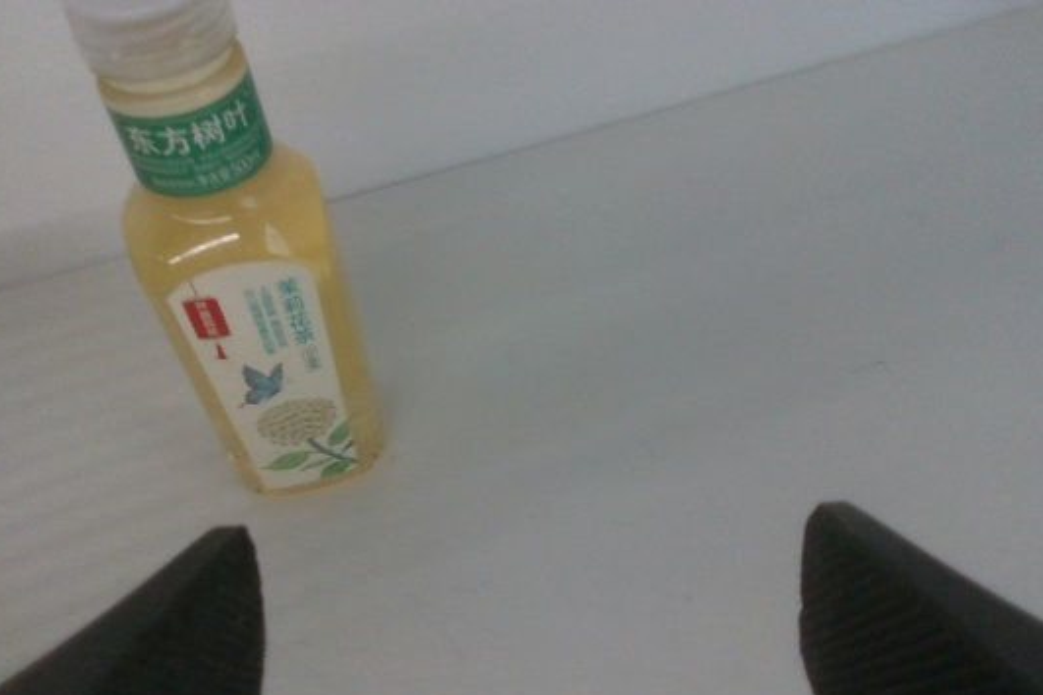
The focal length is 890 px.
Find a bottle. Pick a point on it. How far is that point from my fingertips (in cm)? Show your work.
Where the fingertips would meet: at (546, 570), depth: about 11.9 cm
Bottle: at (230, 244), depth: about 25.9 cm
Ahead = object depth - fingertip depth = 25.9 - 11.9 = 14.0 cm
Right of the fingertips: about -8.7 cm
Down from the fingertips: about -6.2 cm
Total distance = sqrt(ahead^2 + right^2 + down^2) = sqrt(14.0^2 + (-8.7)^2 + (-6.2)^2) = 17.6 cm
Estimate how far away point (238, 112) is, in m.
0.243
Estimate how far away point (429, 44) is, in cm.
43.0
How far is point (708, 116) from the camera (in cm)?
51.0
